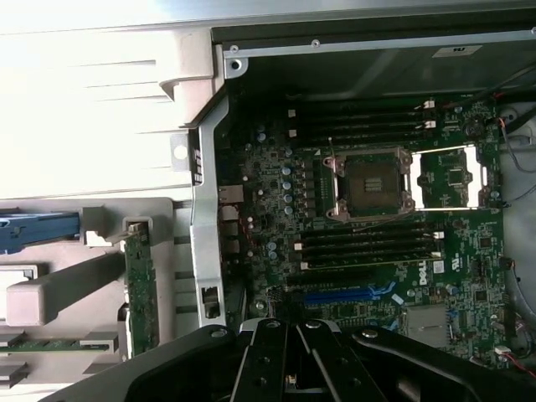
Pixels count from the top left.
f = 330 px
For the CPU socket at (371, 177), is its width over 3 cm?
Yes
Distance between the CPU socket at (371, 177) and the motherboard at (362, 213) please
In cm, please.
4.0 cm
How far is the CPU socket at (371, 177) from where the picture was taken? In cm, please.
35.0 cm
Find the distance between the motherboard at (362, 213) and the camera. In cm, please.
35.1 cm
